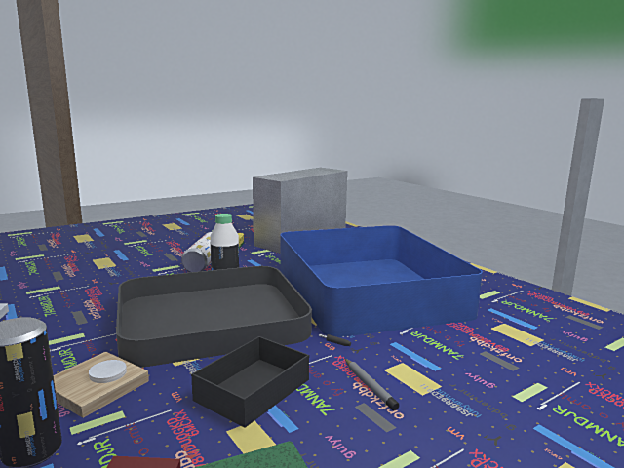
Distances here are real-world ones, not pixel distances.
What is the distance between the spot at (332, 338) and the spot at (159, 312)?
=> 29 cm.
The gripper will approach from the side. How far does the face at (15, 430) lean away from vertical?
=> 0 degrees.
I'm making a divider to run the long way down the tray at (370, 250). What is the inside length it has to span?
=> 32 cm.
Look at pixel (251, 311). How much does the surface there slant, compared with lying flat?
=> 0 degrees.
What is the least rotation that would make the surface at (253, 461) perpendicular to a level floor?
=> 90 degrees.
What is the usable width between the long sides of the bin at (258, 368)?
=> 8 cm.
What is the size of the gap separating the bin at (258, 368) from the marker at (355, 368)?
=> 6 cm.
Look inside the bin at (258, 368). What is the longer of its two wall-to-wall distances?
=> 11 cm.
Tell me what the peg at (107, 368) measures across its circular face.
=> 4 cm.
